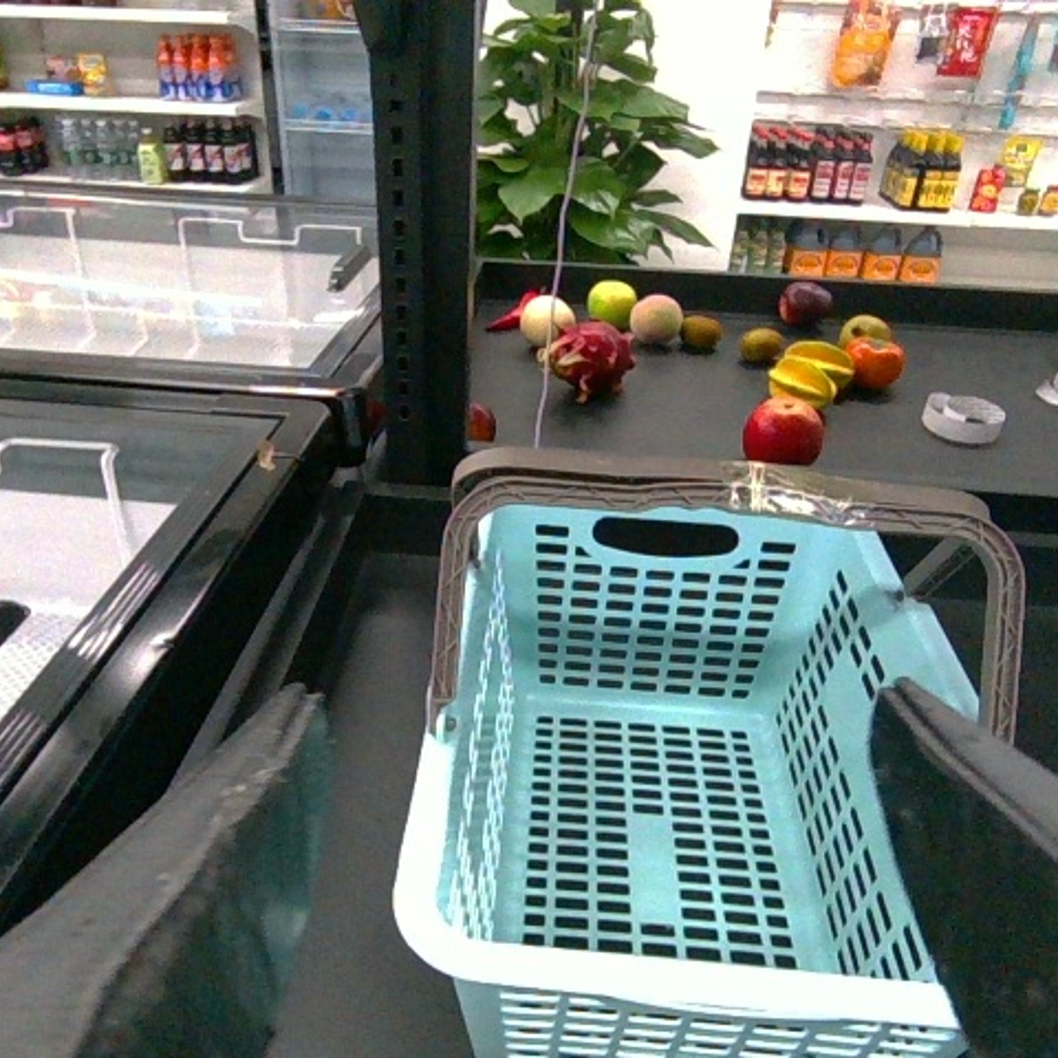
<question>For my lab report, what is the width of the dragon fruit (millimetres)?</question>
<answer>105</answer>
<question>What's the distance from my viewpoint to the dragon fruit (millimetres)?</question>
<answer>1207</answer>
